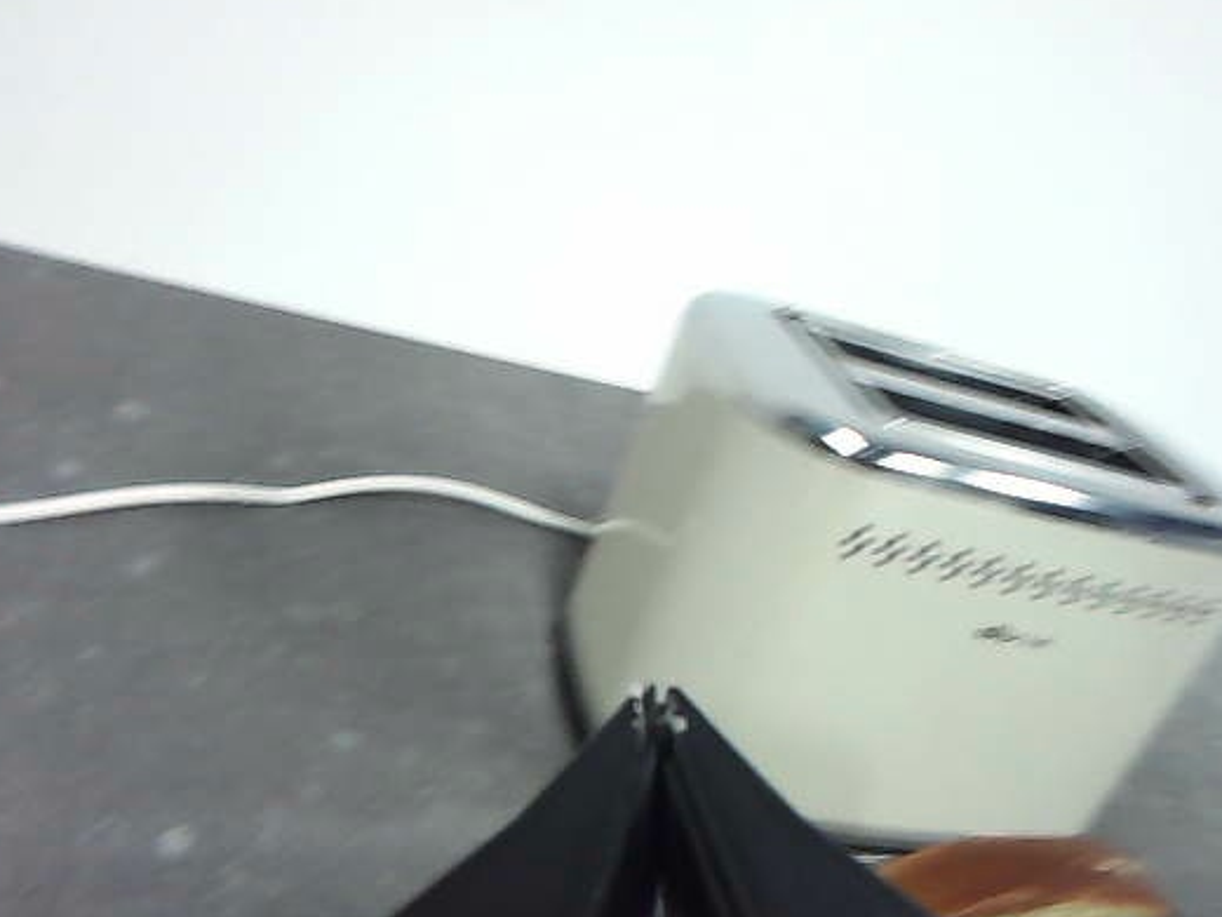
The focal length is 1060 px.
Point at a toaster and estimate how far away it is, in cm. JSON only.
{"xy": [938, 588], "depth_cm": 37.1}
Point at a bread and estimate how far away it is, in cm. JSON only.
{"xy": [981, 882], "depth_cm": 24.6}
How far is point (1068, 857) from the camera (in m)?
0.262
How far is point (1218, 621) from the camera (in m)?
0.418
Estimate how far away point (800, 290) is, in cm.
86.7
